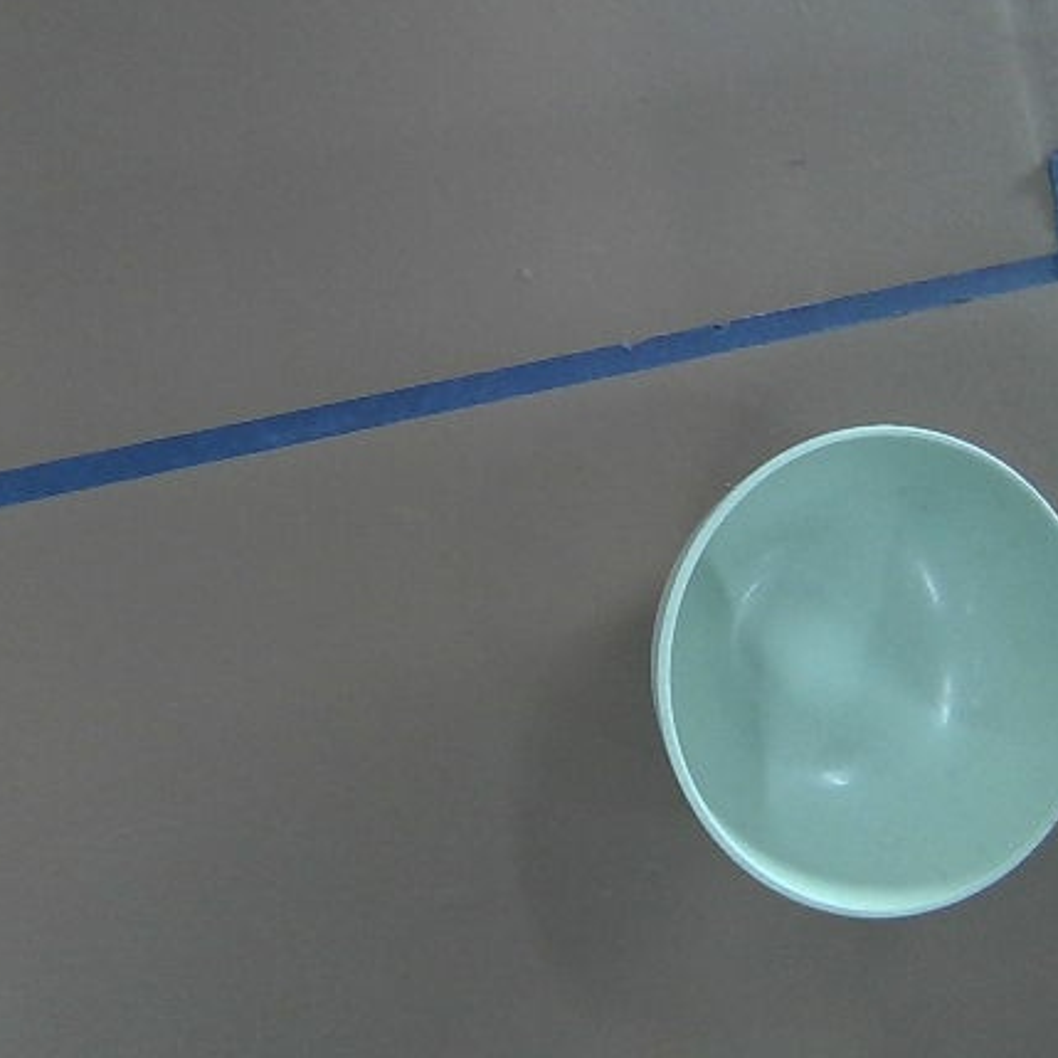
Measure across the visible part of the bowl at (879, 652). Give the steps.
Actual size ≈ 13.6 cm
Opposite edges: (879, 427), (879, 916)
Apparent size = 916 - 427 = 489 px
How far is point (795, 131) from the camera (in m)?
0.38
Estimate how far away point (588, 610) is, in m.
0.36
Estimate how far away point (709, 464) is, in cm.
36.9
